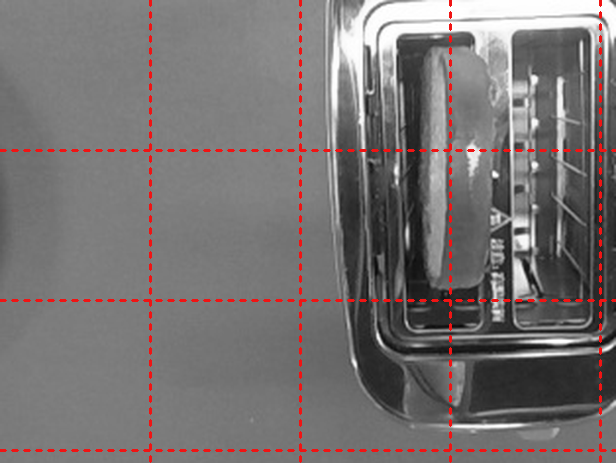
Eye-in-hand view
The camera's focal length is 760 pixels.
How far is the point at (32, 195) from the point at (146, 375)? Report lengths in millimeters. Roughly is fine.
Approx. 155 mm
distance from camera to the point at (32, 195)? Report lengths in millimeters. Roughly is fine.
Approx. 583 mm
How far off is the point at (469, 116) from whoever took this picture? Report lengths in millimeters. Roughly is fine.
Approx. 291 mm
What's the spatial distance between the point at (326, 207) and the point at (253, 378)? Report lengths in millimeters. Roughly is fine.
Approx. 140 mm
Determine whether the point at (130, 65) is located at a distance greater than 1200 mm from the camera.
No
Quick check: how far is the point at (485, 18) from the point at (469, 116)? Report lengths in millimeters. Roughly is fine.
Approx. 66 mm
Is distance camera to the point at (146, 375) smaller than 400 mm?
No
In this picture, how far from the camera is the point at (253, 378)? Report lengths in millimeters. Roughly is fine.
Approx. 577 mm
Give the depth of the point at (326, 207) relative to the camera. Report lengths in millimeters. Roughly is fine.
Approx. 544 mm
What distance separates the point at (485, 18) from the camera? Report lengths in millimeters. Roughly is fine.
Approx. 330 mm
